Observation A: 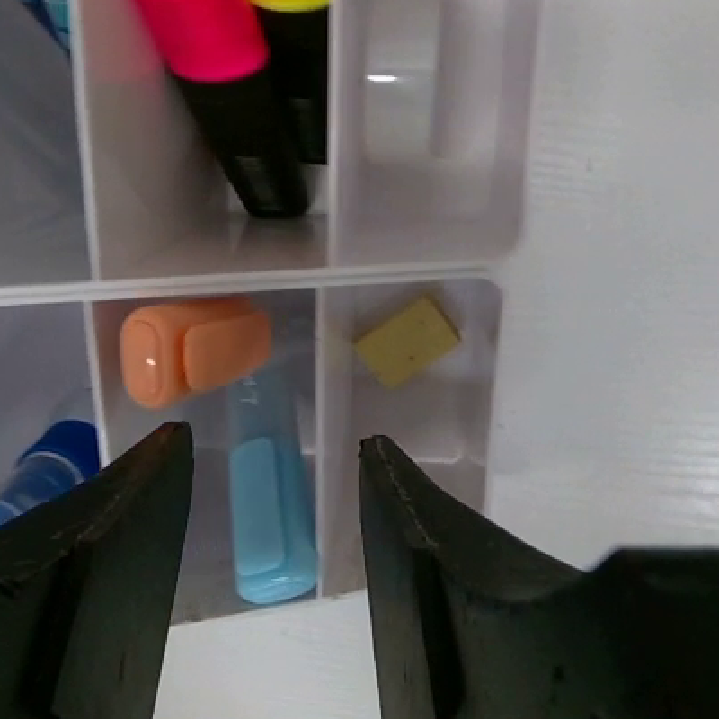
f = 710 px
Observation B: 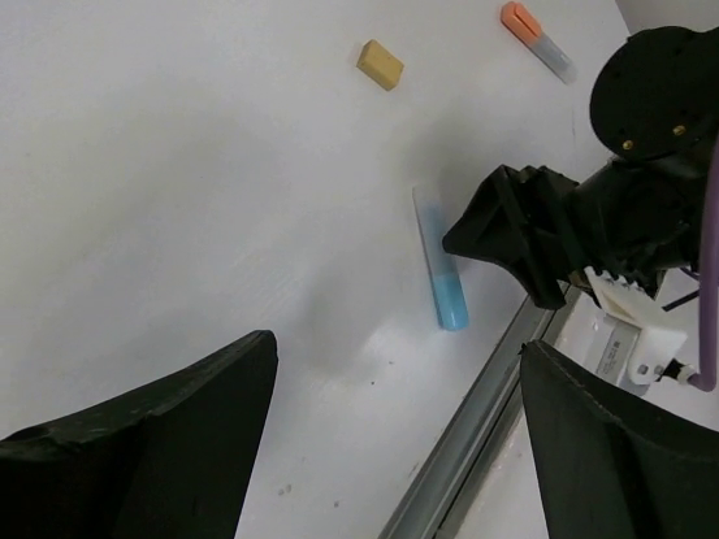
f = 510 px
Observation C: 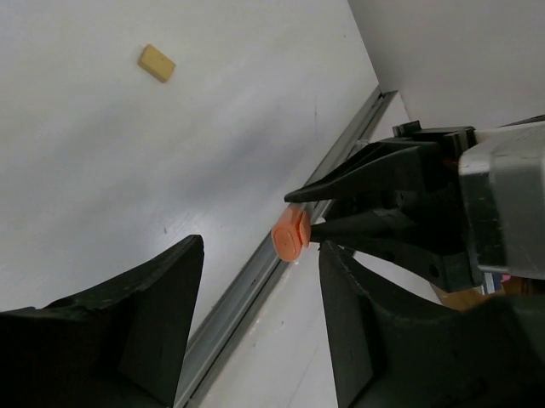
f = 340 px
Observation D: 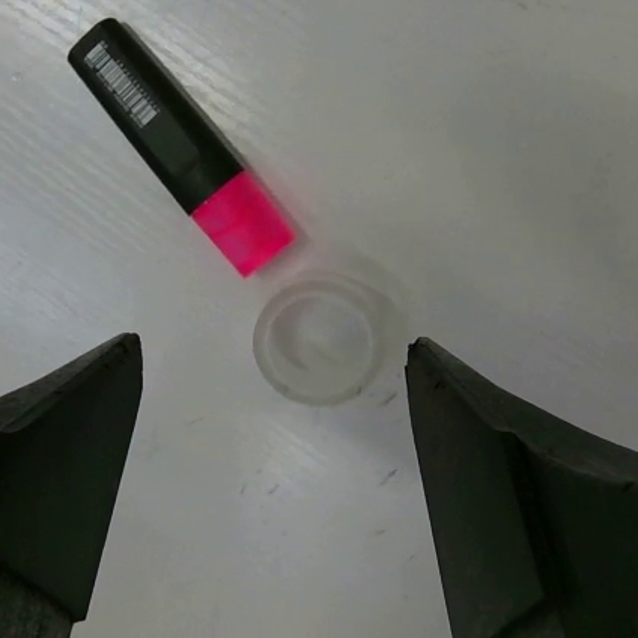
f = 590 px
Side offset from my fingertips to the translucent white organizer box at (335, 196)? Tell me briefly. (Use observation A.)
Something like 14 mm to the right.
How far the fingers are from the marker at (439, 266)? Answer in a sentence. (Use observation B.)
The fingertips are 269 mm from the marker at (439, 266).
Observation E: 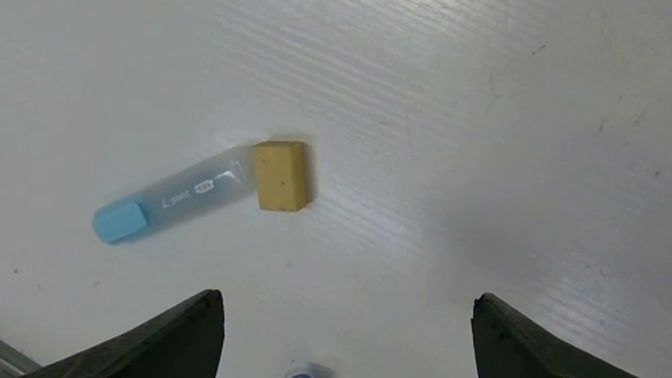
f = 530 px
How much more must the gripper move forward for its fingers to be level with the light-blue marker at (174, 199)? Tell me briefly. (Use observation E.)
The light-blue marker at (174, 199): 113 mm.
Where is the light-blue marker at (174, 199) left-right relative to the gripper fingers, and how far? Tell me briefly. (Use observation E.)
Around 97 mm to the left.
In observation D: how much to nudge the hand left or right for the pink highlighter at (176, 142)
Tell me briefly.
37 mm to the left, approximately.
